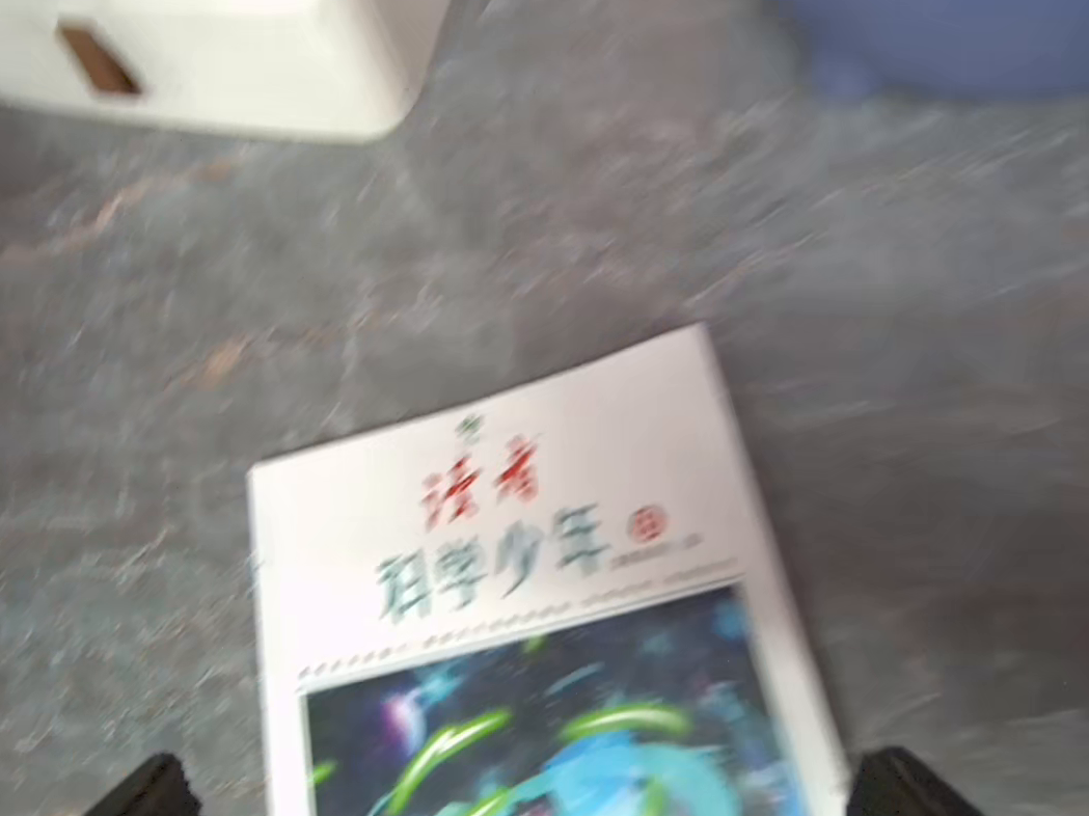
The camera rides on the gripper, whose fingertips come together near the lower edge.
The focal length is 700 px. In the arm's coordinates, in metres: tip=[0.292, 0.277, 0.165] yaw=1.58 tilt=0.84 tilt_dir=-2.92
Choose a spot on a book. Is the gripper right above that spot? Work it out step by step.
Book: pixel (561, 773)
Going straight down, the gripper lands at: (619, 726)
Error right in the image ≈ -0.020 m
Error up in the image ≈ -0.015 m
Image right, in the arm's axes = (cos(yaw), sin(yaw)) = (cos(1.58), sin(1.58)) = (-0.009, 1.000)
Image up, in the arm's axes = (-sin(yaw), cos(yaw)) = (-1.000, -0.009)
Move = error right · image right + error up · image up = -0.020 · (-0.009, 1.000) + (-0.015) · (-1.000, -0.009) = (0.015, -0.020) m
New position = tip + move = (0.292, 0.277) + (0.015, -0.020) = (0.307, 0.257) m
Length of the move = √(0.015² + (-0.020)²) = 0.025 m
Lined up (within 0.02 m)? 0.025 ≥ 0.02, so no
